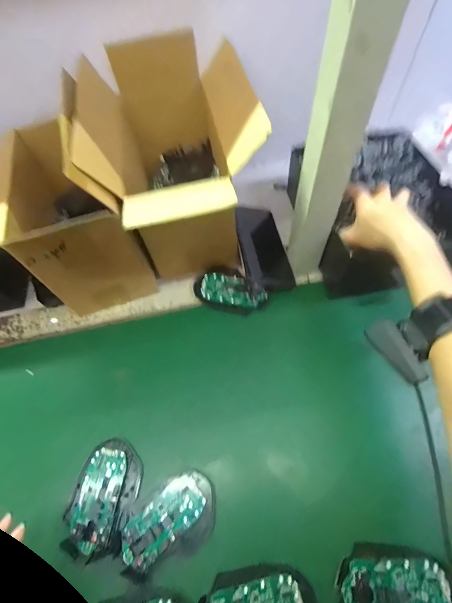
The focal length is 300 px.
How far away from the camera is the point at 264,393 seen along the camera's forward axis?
53.8cm

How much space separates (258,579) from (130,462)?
18.6 cm

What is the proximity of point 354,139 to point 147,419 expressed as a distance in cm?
51.9

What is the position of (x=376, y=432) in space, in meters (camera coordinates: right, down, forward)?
(0.206, 0.179, 0.416)

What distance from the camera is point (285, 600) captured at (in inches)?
11.99

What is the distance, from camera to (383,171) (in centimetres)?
47.8

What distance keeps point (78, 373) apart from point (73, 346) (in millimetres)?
49

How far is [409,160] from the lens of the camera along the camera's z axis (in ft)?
1.549

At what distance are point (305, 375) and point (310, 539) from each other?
22.1cm

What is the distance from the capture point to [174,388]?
1.840 feet

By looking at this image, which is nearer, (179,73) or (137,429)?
(179,73)

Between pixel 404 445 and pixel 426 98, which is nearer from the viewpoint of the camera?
pixel 404 445

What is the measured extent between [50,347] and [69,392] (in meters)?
0.083

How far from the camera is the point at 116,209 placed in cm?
33.8

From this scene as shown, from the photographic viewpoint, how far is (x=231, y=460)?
1.691 ft

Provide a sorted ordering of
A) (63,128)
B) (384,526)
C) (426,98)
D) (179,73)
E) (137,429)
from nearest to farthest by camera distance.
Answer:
1. (63,128)
2. (384,526)
3. (179,73)
4. (137,429)
5. (426,98)

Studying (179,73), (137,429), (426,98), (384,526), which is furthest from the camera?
(426,98)

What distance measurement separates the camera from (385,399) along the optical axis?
1.393 ft

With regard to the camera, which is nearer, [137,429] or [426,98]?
[137,429]

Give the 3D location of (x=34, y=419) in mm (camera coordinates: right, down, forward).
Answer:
(-307, 188, 489)

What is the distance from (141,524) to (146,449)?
0.200 metres

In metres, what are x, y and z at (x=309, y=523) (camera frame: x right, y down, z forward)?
(0.115, 0.304, 0.418)

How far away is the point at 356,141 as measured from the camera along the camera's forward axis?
27.6 centimetres
